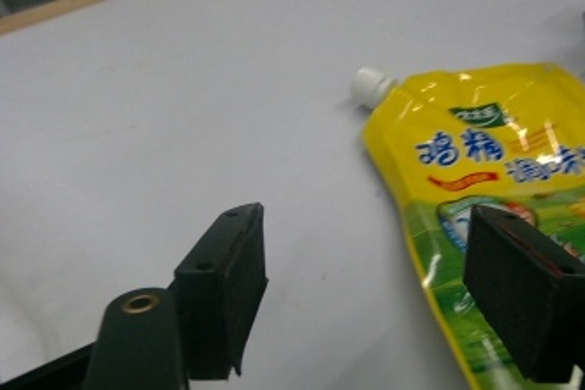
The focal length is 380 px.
the white cap at x=373, y=83 width - 2.2 centimetres.
the white cap at x=373, y=83 camera range - 21.6 centimetres.
